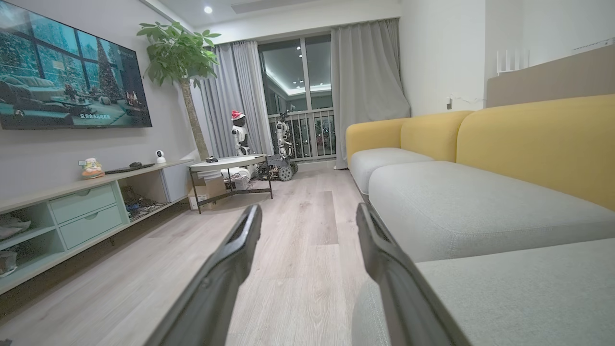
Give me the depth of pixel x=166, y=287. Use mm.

It's roughly 1177 mm from the lens.

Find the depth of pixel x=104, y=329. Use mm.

Roughly 931 mm.

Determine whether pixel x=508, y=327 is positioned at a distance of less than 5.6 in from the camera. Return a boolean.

false

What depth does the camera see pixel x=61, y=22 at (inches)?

Estimated at 63.6 in.

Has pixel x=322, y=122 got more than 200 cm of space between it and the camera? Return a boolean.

true

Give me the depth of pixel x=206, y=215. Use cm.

Looks like 226.8 cm.

